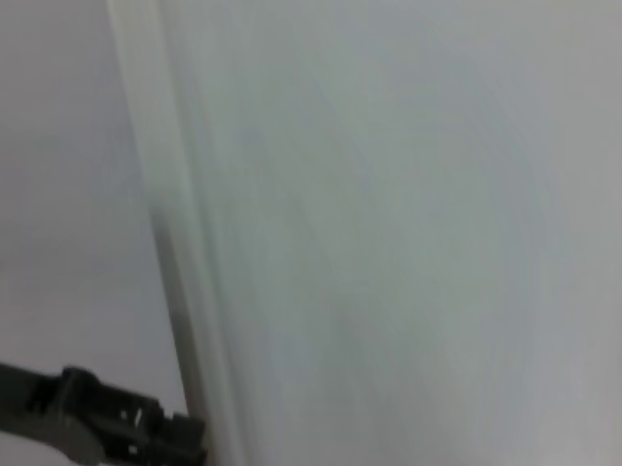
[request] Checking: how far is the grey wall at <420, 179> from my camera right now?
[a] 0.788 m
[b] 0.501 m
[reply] a
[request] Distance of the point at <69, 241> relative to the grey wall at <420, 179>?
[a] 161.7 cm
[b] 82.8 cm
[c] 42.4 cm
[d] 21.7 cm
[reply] b
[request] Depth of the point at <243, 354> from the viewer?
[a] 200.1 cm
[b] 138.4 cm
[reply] b
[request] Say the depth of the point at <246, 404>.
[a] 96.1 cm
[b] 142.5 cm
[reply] b
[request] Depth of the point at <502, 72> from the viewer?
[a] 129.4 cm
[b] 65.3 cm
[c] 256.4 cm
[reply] b
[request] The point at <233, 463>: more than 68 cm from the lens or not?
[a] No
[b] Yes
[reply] b
